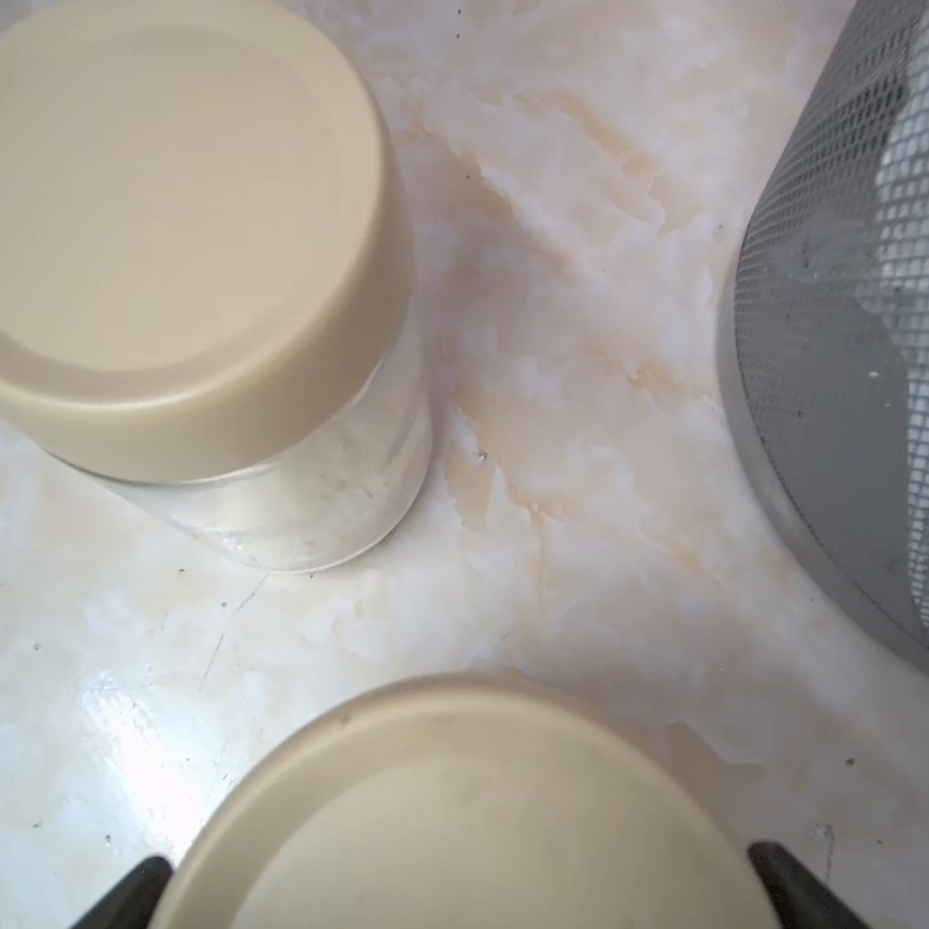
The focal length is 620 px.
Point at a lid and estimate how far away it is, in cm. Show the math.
Location: (460, 915)
Endpoints: (165, 894), (763, 894)
Apparent size = 763 - 165 = 598 px
True size: about 6.8 cm
Distance from the camera = focal length * true size / apparent size = 620 * 6.8 / 598 = 7.1 cm
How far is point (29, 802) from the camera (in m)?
0.18
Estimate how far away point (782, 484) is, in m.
0.19
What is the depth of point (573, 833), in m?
0.07
